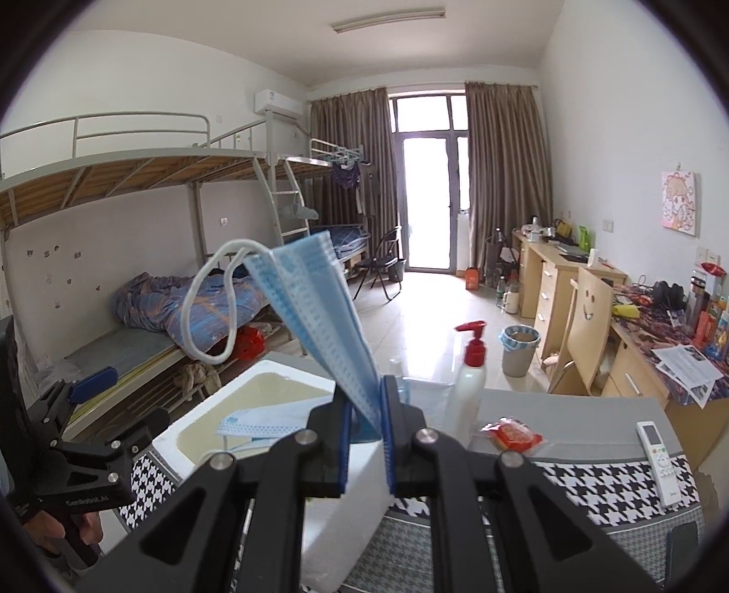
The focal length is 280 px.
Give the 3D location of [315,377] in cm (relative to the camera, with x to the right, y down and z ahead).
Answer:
(-4.9, 6.6, 27.1)

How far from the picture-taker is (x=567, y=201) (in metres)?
2.143

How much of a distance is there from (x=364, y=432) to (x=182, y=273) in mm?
2520

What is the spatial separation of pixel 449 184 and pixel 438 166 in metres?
0.282

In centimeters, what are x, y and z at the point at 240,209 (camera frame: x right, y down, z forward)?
(-130.8, -106.6, 259.9)

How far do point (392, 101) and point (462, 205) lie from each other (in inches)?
69.77

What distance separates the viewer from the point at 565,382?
3.578 feet

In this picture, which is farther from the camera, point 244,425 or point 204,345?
point 204,345

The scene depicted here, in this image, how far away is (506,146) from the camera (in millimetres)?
2628

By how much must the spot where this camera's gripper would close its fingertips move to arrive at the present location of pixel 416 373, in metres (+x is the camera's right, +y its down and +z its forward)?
(0.321, 0.352, 1.558)

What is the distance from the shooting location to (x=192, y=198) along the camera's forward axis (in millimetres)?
2013

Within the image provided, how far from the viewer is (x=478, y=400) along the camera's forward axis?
302 millimetres

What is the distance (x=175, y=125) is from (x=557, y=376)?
11.040 feet

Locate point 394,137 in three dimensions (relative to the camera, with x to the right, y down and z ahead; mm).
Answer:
(397, -2320, 3212)

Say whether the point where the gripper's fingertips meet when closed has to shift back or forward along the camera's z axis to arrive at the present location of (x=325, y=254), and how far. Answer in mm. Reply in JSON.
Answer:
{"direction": "back", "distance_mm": 35}

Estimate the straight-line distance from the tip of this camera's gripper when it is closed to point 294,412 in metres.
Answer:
0.039

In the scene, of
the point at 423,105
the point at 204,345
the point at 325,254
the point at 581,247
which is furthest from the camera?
the point at 423,105

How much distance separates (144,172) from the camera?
1.127m

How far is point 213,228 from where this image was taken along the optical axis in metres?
2.308

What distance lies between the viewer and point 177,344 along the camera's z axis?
1185mm

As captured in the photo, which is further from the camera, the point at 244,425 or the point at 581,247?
the point at 581,247

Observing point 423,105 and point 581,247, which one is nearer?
point 581,247

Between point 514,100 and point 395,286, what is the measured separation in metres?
2.907

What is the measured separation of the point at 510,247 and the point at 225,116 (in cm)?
344.6

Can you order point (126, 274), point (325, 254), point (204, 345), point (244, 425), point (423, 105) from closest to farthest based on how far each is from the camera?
point (325, 254)
point (244, 425)
point (204, 345)
point (126, 274)
point (423, 105)

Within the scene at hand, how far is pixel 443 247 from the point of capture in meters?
3.560

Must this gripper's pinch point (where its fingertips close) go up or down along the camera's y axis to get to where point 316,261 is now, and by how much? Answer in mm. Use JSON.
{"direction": "up", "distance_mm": 53}
